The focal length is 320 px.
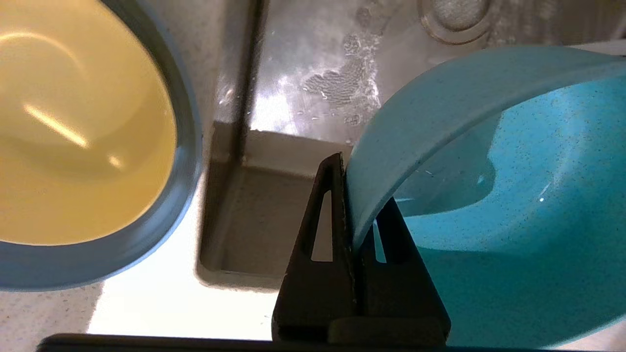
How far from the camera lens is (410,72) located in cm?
41.0

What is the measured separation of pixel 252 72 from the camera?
38.2 centimetres

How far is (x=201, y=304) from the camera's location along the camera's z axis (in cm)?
24.3

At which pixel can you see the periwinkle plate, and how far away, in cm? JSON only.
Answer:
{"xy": [190, 162], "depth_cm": 17.4}

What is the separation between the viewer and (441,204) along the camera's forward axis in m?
0.17

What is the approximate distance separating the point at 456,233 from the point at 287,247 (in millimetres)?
163

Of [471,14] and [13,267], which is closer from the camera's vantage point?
[13,267]

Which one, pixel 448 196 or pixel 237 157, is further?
pixel 237 157

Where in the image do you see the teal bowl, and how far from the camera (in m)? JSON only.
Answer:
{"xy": [514, 195], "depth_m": 0.163}

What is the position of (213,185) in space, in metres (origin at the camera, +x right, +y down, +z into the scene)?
(-0.079, 0.004, 0.251)

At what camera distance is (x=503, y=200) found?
0.17m

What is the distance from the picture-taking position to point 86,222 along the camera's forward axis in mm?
153

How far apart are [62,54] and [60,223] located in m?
0.08

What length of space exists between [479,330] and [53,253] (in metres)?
0.23

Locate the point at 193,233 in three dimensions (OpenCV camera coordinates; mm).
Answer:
(-83, 37, 220)

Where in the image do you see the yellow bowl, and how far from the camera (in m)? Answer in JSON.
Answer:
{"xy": [73, 121], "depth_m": 0.165}

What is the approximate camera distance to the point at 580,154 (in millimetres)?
140

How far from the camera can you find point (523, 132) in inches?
5.67

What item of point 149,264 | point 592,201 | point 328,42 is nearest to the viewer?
point 592,201

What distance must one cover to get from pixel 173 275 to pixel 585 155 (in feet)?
0.83
